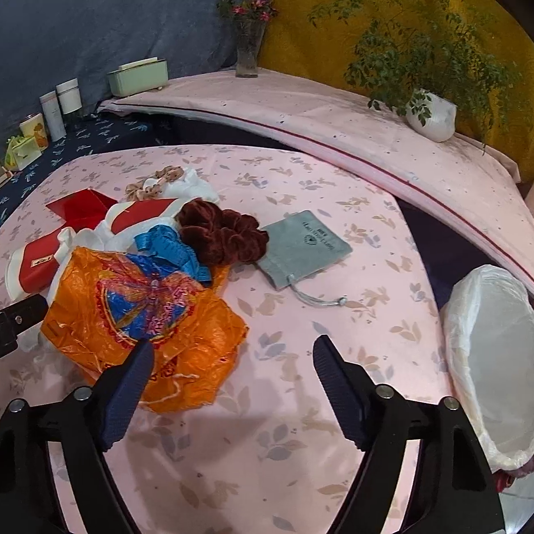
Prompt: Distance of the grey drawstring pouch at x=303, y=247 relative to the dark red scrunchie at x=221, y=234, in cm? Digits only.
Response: 9.2

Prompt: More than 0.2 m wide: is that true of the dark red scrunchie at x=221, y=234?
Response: nope

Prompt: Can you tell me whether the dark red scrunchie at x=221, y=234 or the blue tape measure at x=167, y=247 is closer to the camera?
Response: blue tape measure

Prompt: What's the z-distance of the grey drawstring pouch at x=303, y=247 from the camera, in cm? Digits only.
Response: 24.7

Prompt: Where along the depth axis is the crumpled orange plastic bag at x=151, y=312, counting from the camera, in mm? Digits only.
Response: 154

